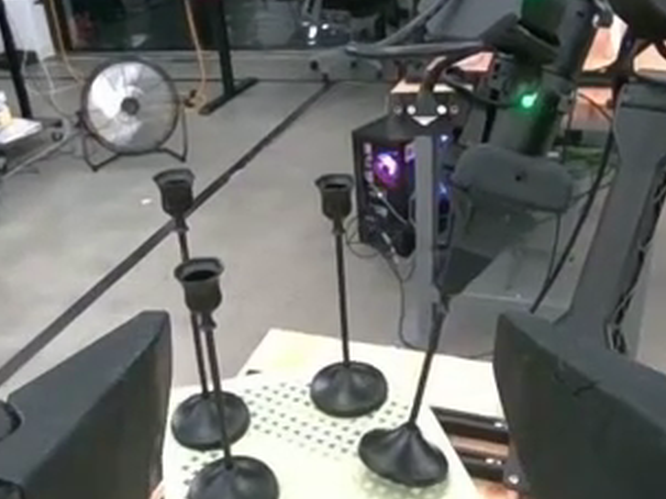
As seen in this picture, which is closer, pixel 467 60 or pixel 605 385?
pixel 605 385

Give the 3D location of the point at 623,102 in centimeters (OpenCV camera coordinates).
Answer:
(25.9, -13.3, 65.7)

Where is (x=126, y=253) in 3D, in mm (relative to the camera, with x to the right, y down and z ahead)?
(-897, 18, 3021)

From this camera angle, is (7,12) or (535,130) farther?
(7,12)

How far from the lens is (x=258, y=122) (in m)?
4.360

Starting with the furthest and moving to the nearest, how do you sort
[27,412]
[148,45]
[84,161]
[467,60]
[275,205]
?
[148,45], [84,161], [275,205], [467,60], [27,412]

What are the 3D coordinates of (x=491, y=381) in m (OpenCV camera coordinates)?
(0.189, 0.158, 0.885)

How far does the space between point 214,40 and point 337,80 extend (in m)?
0.900

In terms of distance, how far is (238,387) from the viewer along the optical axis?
2.186 feet

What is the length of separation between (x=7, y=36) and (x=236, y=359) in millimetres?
2947

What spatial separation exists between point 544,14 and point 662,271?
7.990ft

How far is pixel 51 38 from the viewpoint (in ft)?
17.112

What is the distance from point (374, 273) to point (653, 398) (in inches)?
105.52

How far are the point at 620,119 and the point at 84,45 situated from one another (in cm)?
539.3

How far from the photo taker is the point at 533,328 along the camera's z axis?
0.100 m

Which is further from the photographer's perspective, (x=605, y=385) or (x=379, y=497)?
(x=379, y=497)

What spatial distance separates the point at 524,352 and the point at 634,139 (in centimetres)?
63.7

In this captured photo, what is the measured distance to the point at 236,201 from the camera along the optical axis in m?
3.387

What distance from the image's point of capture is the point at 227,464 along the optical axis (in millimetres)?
547

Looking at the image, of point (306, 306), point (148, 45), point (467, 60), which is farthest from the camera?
point (148, 45)

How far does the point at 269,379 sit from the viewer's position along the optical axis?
677 millimetres

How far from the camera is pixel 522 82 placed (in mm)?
480

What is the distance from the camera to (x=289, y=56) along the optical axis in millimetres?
5108
